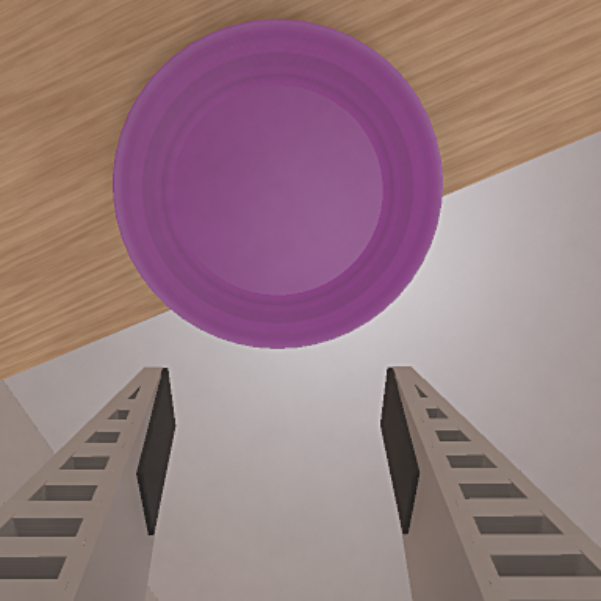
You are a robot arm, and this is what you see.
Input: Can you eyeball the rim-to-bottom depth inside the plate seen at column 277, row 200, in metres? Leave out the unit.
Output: 0.011
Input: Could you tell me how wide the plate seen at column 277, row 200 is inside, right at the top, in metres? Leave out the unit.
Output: 0.185
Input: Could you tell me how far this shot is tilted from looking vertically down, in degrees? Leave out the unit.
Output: 21
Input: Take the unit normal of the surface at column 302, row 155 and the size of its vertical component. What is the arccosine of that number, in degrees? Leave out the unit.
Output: 0
